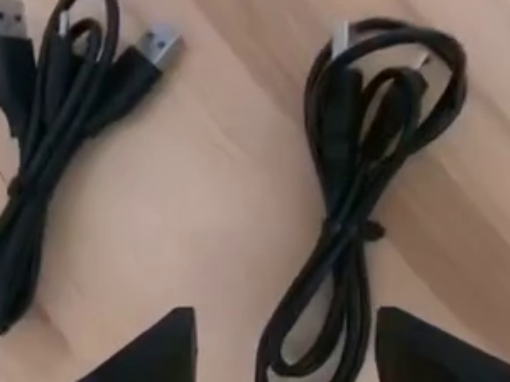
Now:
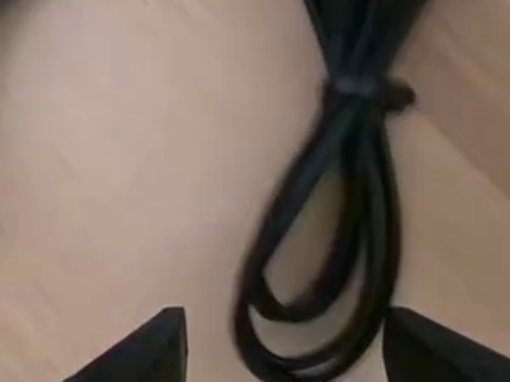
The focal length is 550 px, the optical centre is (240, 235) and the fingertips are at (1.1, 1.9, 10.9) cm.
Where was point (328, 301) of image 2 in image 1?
[320, 363]
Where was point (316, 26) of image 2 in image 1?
[321, 179]
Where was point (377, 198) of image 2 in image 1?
[355, 293]
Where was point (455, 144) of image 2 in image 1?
[409, 264]
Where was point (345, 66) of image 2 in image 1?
[340, 214]
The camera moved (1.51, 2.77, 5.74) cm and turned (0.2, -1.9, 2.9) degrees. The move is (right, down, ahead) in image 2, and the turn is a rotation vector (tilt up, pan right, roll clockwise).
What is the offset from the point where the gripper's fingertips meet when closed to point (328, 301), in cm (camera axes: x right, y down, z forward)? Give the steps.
Same point in image 1: (320, 363)
Lens distortion: small
Corrected for the turn = (320, 363) rotated by (-0.2, 1.9, -2.9) degrees = (345, 361)
Shift in y = 361 - 301 = 60 px
Pixels from centre = 361 - 235 = 126 px
Depth = (focal length · move down - pixels from centre · move ahead) / shift = (550 · 2.77 - 126 · 5.74) / 60 = (1523.5 - 723.24) / 60 = 800.26 / 60 = 13.3 cm
Right of the camera = (x - centre x) · depth / focal length = (328 - 240) · 13.3 / 550 = 2.1 cm
Down from the camera = (y - centre y) · depth / focal length = (301 - 235) · 13.3 / 550 = 1.6 cm
From the fingertips = (right, down, depth) - fingertips = (2.1, 1.6, 13.3) - (1.1, 1.9, 10.9) = (1.0, -0.3, 2.4) cm
Is that point where the fingertips would close? no
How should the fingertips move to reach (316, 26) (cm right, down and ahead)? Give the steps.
Same point in image 1: (321, 179)
Lens distortion: small
Corrected for the turn = (321, 179) rotated by (-0.2, 1.9, -2.9) degrees = (337, 176)
Shift in y = 176 - 26 = 150 px
Pixels from centre = 176 - 235 = -59 px
Depth = (focal length · move down - pixels from centre · move ahead) / shift = (550 · 2.77 - (-59) · 5.74) / 150 = (1523.5 - (-338.66)) / 150 = 1862.16 / 150 = 12.4 cm
Right of the camera = (x - centre x) · depth / focal length = (316 - 240) · 12.4 / 550 = 1.7 cm
Down from the camera = (y - centre y) · depth / focal length = (26 - 235) · 12.4 / 550 = -4.7 cm
From the fingertips = (right, down, depth) - fingertips = (1.7, -4.7, 12.4) - (1.1, 1.9, 10.9) = (0.6, -6.6, 1.5) cm
Is that point where the fingertips would close? no
